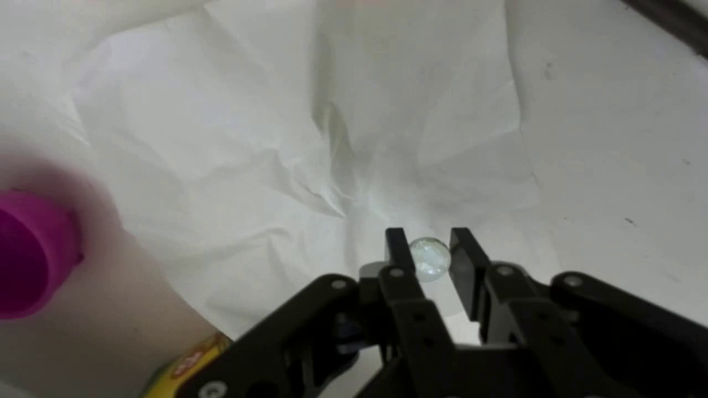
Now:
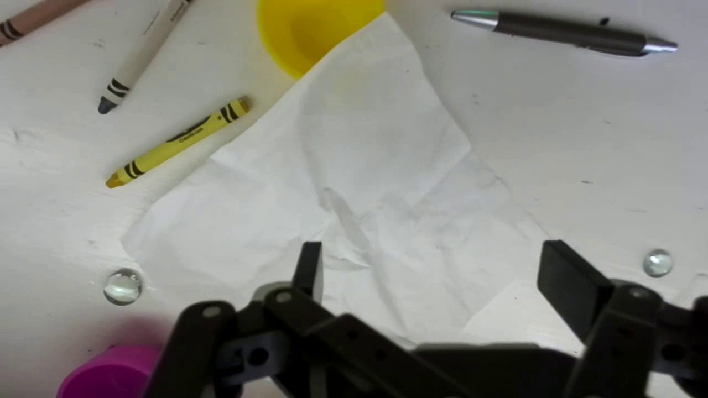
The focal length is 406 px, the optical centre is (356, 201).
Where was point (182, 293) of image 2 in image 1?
[117, 161]
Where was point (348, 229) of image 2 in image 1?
[337, 162]
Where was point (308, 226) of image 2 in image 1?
[291, 141]
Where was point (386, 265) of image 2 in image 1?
[364, 224]
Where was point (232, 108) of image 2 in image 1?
out of view
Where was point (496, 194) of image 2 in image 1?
[522, 193]
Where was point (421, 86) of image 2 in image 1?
[495, 20]
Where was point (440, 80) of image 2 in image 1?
[518, 26]
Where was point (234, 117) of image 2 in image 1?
out of view
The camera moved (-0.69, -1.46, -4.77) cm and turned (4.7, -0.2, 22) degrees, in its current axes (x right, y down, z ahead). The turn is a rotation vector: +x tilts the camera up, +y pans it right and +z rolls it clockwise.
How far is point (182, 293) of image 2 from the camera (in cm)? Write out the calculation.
In image 1: (117, 161)
Lens distortion: small
Without the rotation = (117, 161) rotated by (-4.7, 0.2, -22) degrees = (127, 286)
Shift in x = 127 - 182 = -55 px
Pixels from centre = 127 - 356 = -229 px
Depth = (focal length · move right - pixels from centre · move ahead) / shift = (406 · (-0.69) - (-229) · (-4.77)) / (-55) = (-280.14 - 1092.33) / (-55) = -1372.47 / (-55) = 25.0 cm
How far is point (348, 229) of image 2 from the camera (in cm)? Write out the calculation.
In image 1: (337, 162)
Lens distortion: small
Without the rotation = (337, 162) rotated by (-4.7, 0.2, -22) degrees = (332, 204)
Shift in y = 204 - 229 = -25 px
Pixels from centre = 204 - 201 = 3 px
Depth = (focal length · move down - pixels from centre · move ahead) / shift = (406 · (-1.46) - 3 · (-4.77)) / (-25) = (-592.76 - (-14.31)) / (-25) = -578.45 / (-25) = 23.1 cm
